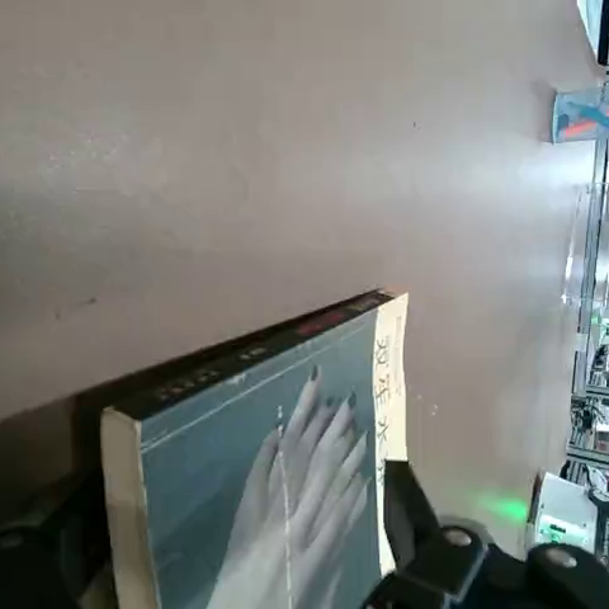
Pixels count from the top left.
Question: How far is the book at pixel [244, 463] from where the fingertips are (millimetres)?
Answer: 5 mm

